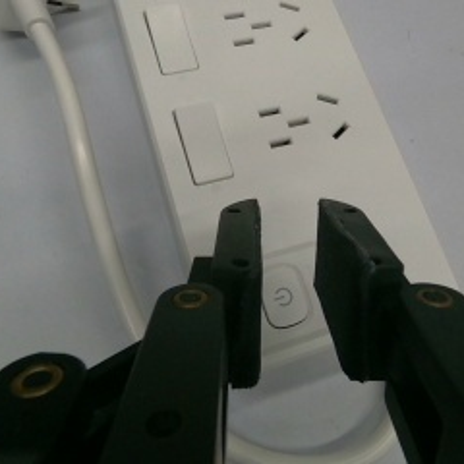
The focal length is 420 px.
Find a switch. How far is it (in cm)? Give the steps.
Pixel: (198, 120)
Edges: (185, 148), (220, 138)
Span in the image = √((220 − 185)² + (148 − 138)²) = 36 px
True span ≈ 1.2 cm
Distance from the camera = focal length × true span ÷ span in the image = 420 × 1.2 ÷ 36 = 14.0 cm
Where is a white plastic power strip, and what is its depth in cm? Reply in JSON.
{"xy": [269, 124], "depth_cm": 14.8}
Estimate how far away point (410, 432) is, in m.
0.071
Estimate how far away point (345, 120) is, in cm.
15.3
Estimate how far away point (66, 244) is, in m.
0.151
